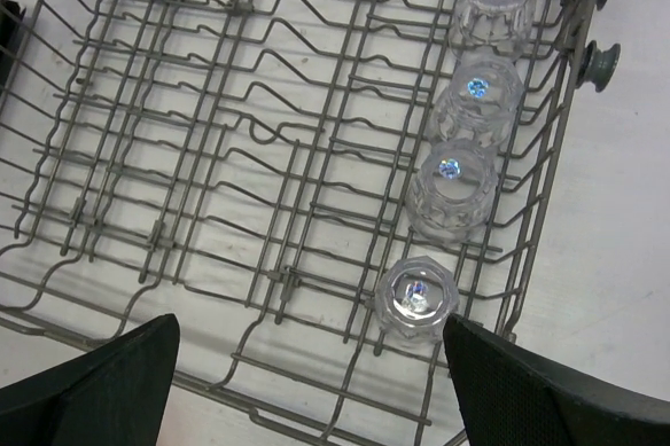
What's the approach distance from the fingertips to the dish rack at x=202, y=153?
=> around 9.9 in
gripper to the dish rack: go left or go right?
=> left
